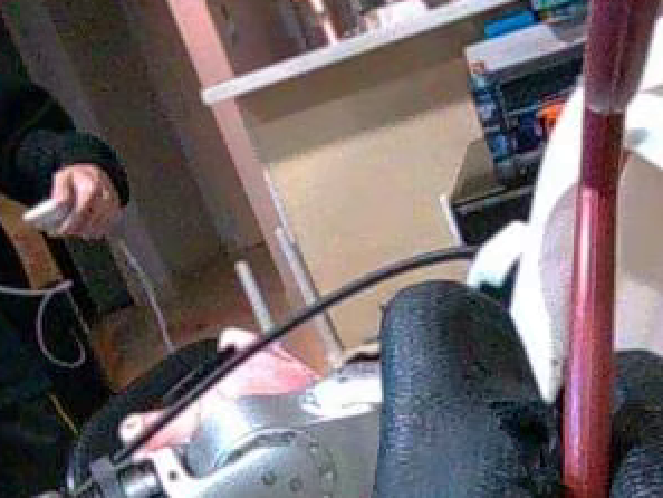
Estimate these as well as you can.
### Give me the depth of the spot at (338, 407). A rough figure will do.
16 inches

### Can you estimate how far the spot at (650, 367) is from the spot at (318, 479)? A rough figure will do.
12 inches

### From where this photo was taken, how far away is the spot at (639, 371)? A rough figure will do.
4 inches

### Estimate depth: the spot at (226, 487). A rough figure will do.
15 inches

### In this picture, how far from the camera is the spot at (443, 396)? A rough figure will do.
3 inches

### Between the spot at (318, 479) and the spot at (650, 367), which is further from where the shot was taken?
The spot at (318, 479)

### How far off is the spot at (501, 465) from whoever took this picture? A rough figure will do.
3 inches

